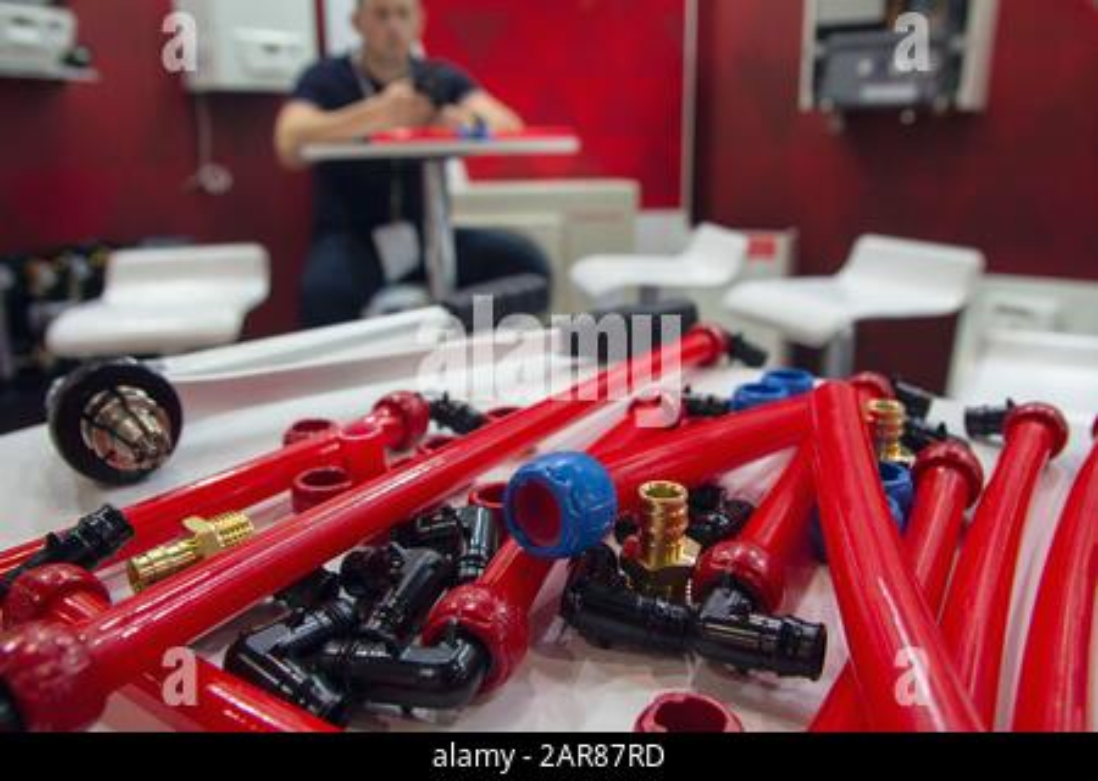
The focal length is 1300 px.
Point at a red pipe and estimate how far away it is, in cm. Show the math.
Pixel: (879, 584)
Opposite edges: (821, 389), (925, 730)
Size in pixels = √((925 − 821)² + (730 − 389)²) = 357 px
Real size ≈ 18.0 cm
Depth = focal length × real size / size in pixels = 1300 × 18.0 / 357 = 65.5 cm
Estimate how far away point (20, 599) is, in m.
0.722
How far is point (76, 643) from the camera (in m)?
0.627
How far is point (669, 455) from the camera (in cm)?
86.8
